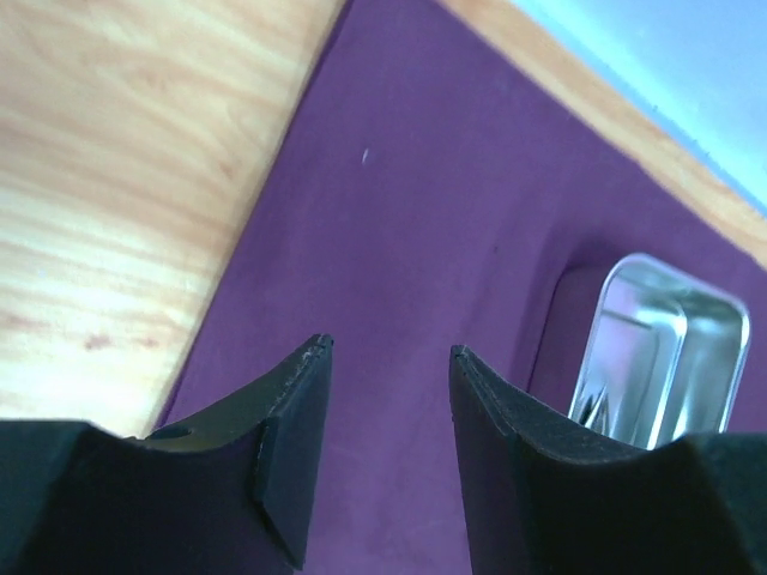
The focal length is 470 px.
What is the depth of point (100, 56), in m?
0.20
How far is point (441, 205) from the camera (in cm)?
27.3
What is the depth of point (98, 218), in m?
0.20
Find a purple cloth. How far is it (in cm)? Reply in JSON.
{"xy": [435, 192], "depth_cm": 27.0}
